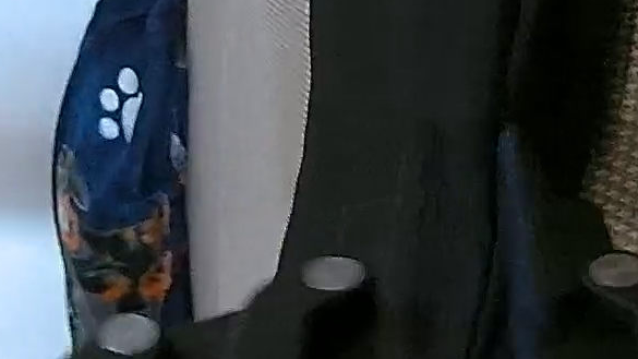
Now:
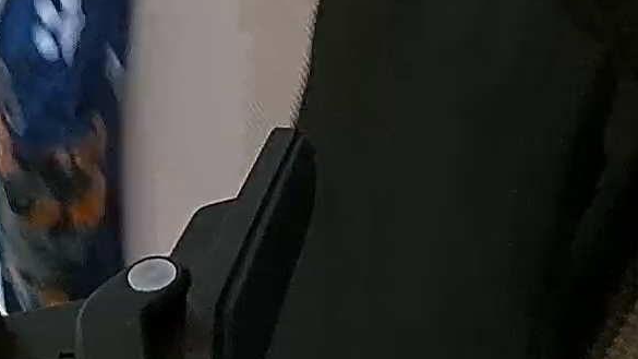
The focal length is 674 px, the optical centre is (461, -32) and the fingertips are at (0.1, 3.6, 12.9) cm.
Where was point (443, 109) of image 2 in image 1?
[416, 86]
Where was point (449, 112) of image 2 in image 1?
[421, 87]
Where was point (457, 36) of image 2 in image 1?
[420, 20]
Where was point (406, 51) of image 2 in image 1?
[388, 46]
